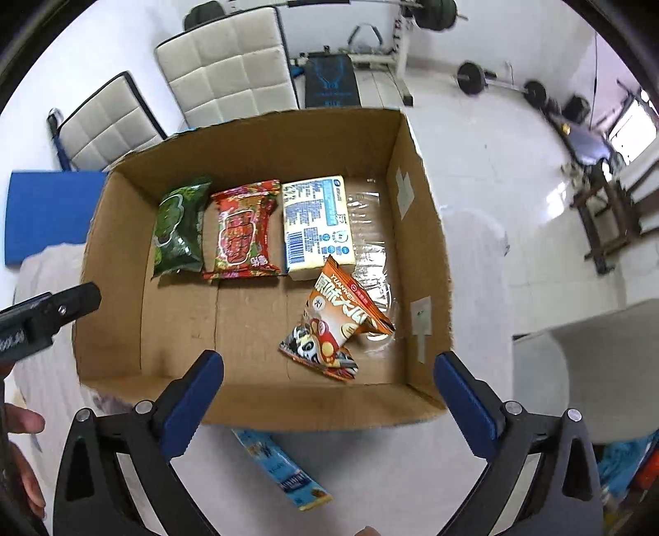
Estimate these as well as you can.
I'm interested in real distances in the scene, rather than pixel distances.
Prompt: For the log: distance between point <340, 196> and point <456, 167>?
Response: 49.1 inches.

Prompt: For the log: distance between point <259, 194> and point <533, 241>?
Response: 56.1 inches.

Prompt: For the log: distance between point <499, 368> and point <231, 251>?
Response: 13.2 inches.

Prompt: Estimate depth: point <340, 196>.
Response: 9.7 inches.

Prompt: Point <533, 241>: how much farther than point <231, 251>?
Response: 31.4 inches.

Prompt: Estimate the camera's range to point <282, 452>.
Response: 8.9 inches.

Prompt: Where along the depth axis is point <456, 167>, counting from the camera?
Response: 46.1 inches.

